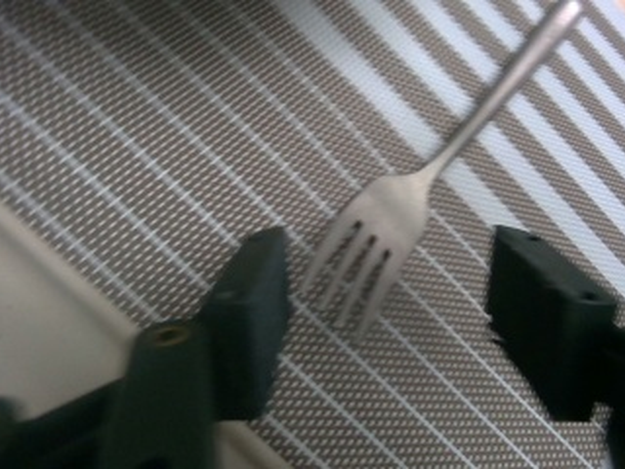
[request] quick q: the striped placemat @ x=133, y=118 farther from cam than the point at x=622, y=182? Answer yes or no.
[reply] No.
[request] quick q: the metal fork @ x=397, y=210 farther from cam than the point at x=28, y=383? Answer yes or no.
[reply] Yes.
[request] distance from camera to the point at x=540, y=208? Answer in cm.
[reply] Around 14.6 centimetres.
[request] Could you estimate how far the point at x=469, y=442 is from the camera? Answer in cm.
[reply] Around 11.8 centimetres.
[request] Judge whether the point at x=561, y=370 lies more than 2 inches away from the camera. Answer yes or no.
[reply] Yes.
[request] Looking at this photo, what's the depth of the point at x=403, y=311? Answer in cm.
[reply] Around 12.1 centimetres.
